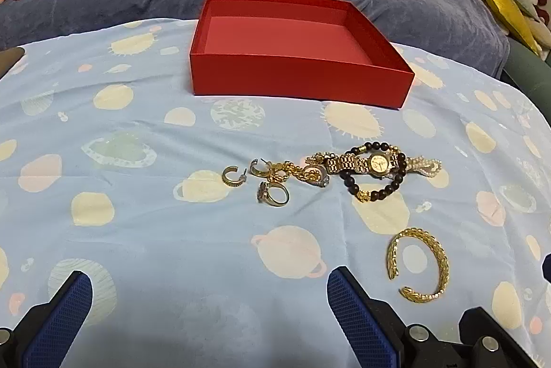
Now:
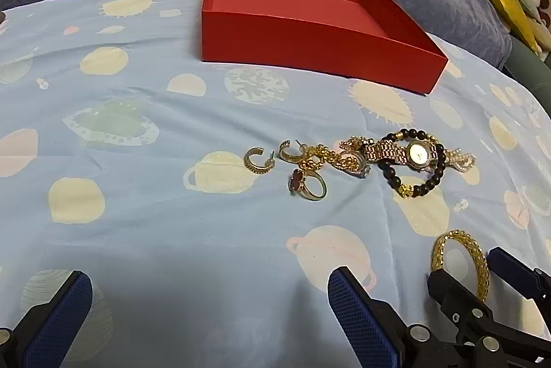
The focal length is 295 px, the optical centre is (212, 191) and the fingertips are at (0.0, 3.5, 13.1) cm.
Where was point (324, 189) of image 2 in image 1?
[287, 197]
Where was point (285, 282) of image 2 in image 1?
[248, 269]
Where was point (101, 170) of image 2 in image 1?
[112, 187]
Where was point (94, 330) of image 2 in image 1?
[103, 303]
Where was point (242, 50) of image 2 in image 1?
[227, 84]
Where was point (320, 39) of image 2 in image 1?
[296, 69]
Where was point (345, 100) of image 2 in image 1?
[315, 121]
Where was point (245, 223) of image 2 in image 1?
[219, 224]
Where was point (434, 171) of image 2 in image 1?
[394, 178]
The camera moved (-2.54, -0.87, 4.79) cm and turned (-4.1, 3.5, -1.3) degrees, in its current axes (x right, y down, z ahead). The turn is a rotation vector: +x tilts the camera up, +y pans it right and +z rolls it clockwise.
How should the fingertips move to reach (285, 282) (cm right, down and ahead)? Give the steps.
In image 1: (248, 269)
Lens distortion: small
Without the rotation = (248, 269) rotated by (4.1, -3.5, 1.3) degrees = (228, 247)
Disparity in x = 228 − 285 = -57 px
Pixels from centre = 228 − 212 = 16 px
Depth = (focal length × move right − pixels from centre × move ahead) / disparity = (295 × (-2.54) − 16 × 4.79) / (-57) = (-749.3 − 76.64) / (-57) = -825.94 / (-57) = 14.5 cm
Right of the camera ≈ 3.8 cm
Down from the camera ≈ 4.7 cm
From the fingertips = (right, down, depth) − fingertips = (3.8, 4.7, 14.5) − (0.0, 3.5, 13.1) = (3.8, 1.2, 1.4) cm
Between the fingers? maybe
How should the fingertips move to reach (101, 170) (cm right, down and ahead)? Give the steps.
In image 1: (112, 187)
Lens distortion: too large to triangulate
Depth by eye ≈ 16.8 cm
Right of the camera ≈ -6.6 cm
Down from the camera ≈ -1.3 cm
From the fingertips = (right, down, depth) − fingertips = (-6.6, -1.3, 16.8) − (0.0, 3.5, 13.1) = (-6.6, -4.8, 3.7) cm
Between the fingers? no
